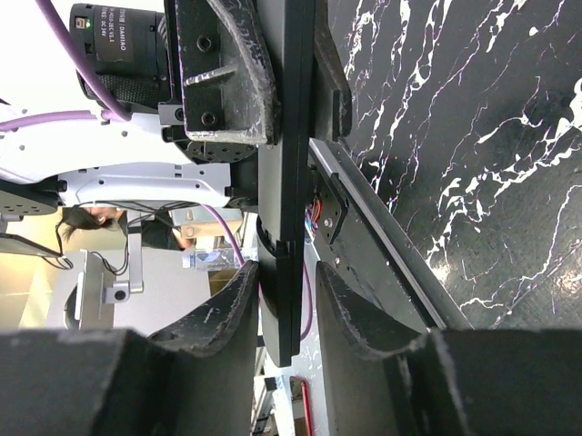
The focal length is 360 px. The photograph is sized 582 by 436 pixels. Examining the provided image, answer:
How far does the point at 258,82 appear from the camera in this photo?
9.2cm

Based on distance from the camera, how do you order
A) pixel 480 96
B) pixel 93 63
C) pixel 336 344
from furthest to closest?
pixel 480 96, pixel 93 63, pixel 336 344

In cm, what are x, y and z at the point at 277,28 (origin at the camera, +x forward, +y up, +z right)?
(9.5, 5.2, -0.5)

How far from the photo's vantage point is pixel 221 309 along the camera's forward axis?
9.1cm

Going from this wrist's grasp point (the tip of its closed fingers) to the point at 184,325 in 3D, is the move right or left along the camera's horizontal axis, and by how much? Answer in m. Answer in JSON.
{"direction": "left", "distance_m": 0.023}

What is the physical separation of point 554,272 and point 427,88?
19.2cm

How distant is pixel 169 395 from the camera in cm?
4.4

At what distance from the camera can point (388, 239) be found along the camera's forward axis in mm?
398

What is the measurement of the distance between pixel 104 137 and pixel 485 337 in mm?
333

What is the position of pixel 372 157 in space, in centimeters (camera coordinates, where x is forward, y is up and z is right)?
(41.9, 7.6, 9.1)

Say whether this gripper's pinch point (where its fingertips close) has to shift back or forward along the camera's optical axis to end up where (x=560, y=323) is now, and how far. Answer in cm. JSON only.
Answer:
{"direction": "forward", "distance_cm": 7.2}

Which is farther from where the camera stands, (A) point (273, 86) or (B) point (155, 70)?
(B) point (155, 70)

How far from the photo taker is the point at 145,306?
273.6 centimetres

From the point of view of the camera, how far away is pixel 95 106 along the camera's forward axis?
0.846 ft

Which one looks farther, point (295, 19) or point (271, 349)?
point (271, 349)

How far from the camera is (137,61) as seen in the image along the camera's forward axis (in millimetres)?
211

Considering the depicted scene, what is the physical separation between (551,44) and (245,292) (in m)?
0.253

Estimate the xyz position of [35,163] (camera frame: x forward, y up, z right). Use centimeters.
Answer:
(31.6, 5.2, -23.2)

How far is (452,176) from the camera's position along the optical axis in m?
0.303

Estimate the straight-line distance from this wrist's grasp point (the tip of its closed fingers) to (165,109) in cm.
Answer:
9.1

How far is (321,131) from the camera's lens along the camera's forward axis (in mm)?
101

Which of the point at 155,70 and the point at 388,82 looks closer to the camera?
the point at 155,70

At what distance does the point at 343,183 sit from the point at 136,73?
0.324 m

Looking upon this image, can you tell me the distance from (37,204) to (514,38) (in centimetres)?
45.5

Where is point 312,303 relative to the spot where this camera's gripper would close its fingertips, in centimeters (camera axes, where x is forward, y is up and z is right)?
(41.6, -11.1, 3.0)

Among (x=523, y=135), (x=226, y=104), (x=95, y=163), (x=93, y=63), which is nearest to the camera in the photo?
(x=226, y=104)

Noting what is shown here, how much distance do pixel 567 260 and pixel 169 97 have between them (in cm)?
27.1
